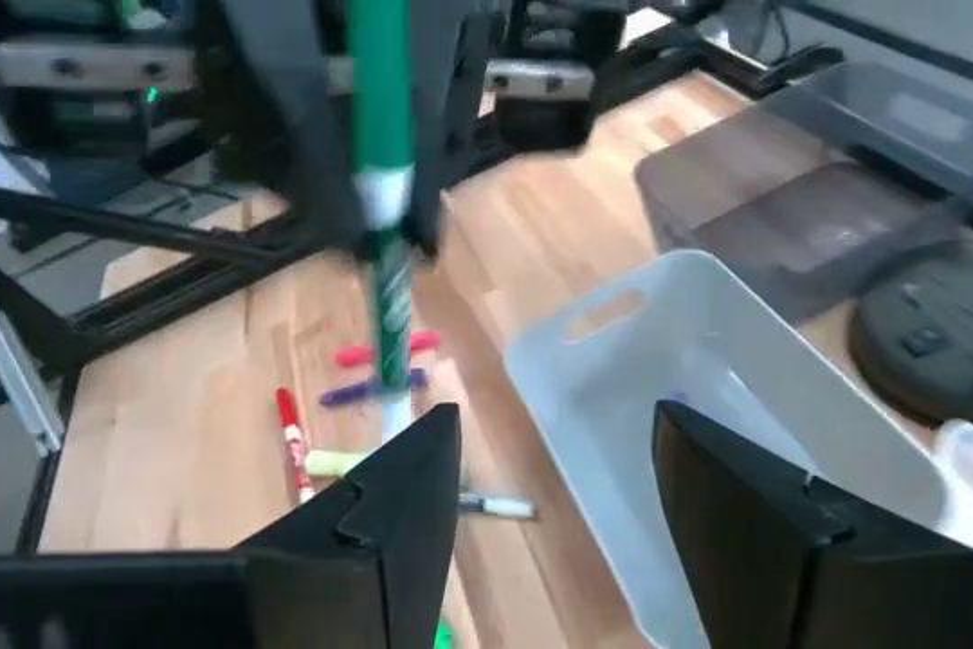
### Does the purple marker at (343,397) need to move down or up in the image so that it reaches the green marker at (379,137)?
[A] up [B] down
[A] up

### From the wrist camera's view, toward which side should the white bin at (703,345) be moved to get in line with the gripper?
[A] left [B] right
[A] left

### Where is the green marker at (379,137) relative to the white bin at (703,345) in the image, left or right?
[A] left [B] right
[A] left

### If the robot picked up the green marker at (379,137) and carried it over to the white bin at (703,345), would it move up or down in the image?
[A] up [B] down
[B] down

### Toward the purple marker at (343,397): must the white bin at (703,345) shift left or right in the frame?
[A] left [B] right
[A] left

### To end up at the green marker at (379,137), does the white bin at (703,345) have to move farther from the camera or closer to it?
[A] closer [B] farther
[A] closer

### Imagine the robot picked up the green marker at (379,137) and placed it at the purple marker at (343,397). Would it have moved the object closer to the camera or farther from the camera?
[A] closer [B] farther
[B] farther

